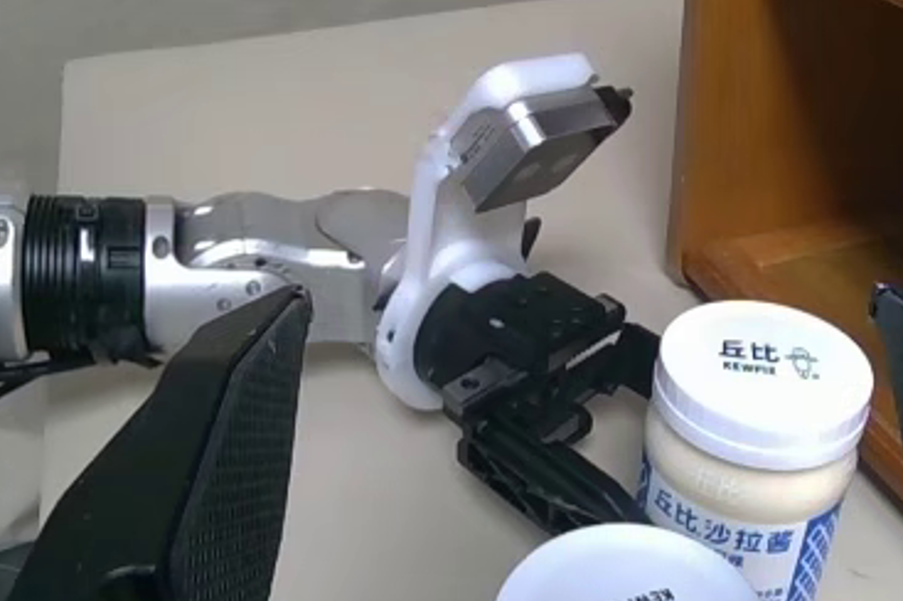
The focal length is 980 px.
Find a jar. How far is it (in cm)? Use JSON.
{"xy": [759, 410], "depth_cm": 22.7}
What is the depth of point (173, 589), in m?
0.07
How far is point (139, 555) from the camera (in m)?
0.07
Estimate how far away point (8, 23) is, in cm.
86.0
